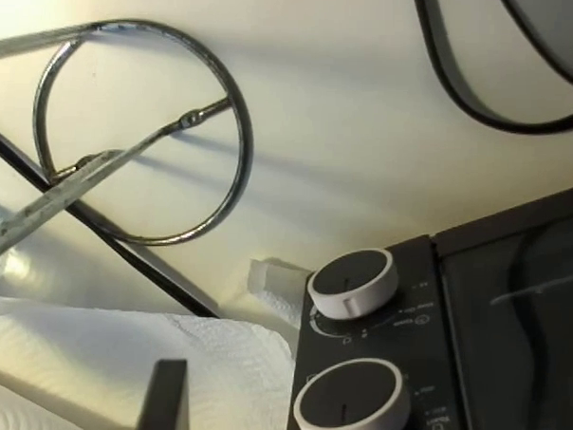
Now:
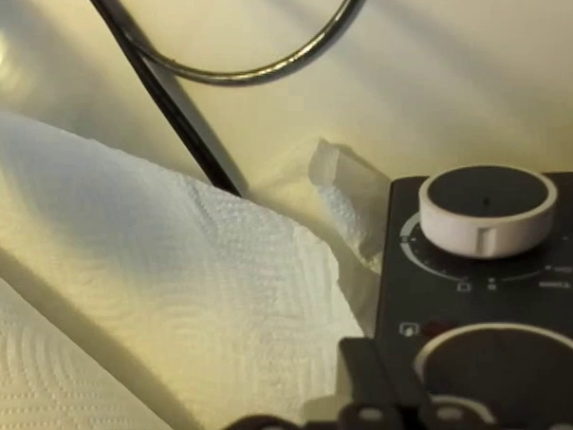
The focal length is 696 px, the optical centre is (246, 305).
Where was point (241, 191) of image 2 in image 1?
[213, 310]
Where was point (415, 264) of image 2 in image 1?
[319, 333]
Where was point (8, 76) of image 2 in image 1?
[35, 279]
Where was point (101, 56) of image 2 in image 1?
[93, 247]
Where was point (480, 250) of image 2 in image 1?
[351, 313]
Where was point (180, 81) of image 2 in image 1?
[149, 248]
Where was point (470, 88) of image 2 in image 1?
[342, 198]
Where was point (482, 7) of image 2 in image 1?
[328, 146]
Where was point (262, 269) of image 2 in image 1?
[243, 361]
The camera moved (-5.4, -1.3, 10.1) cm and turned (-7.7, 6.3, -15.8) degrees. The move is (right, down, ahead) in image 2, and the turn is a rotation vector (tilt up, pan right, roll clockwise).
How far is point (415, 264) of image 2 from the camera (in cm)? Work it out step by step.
In image 1: (319, 333)
Lens distortion: small
Corrected for the turn = (319, 333) rotated by (7.7, -6.3, 15.8) degrees = (246, 249)
Shift in x = 246 - 415 = -169 px
Pixels from centre = 246 - 246 = 0 px
Depth = (focal length * move right - pixels from centre * move ahead) / shift = (696 * (-5.4) - 0 * 10.1) / (-169) = (-3758.4 - 0) / (-169) = -3758.4 / (-169) = 22.2 cm
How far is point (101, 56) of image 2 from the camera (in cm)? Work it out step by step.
In image 1: (93, 247)
Lens distortion: small
Corrected for the turn = (93, 247) rotated by (7.7, -6.3, 15.8) degrees = (43, 96)
Shift in x = 43 - 101 = -58 px
Pixels from centre = 43 - 246 = -203 px
Depth = (focal length * move right - pixels from centre * move ahead) / shift = (696 * (-5.4) - (-203) * 10.1) / (-58) = (-3758.4 - (-2050.3)) / (-58) = -1708.1 / (-58) = 29.4 cm
